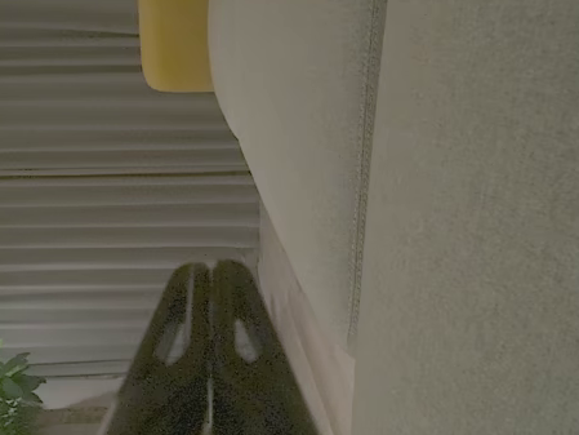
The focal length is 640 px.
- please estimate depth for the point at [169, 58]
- 2760 millimetres.
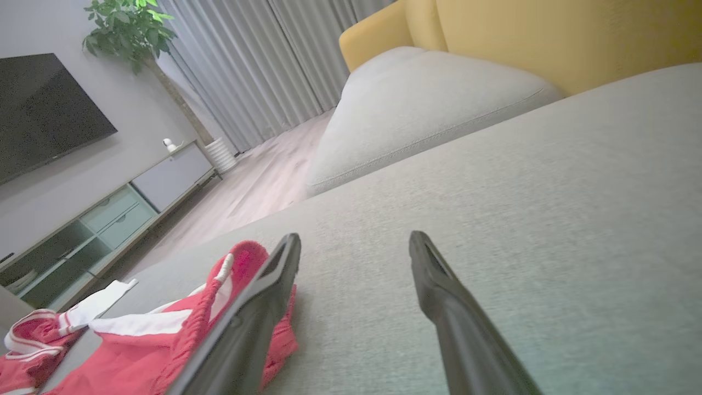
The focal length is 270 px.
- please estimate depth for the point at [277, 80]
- 3373 millimetres.
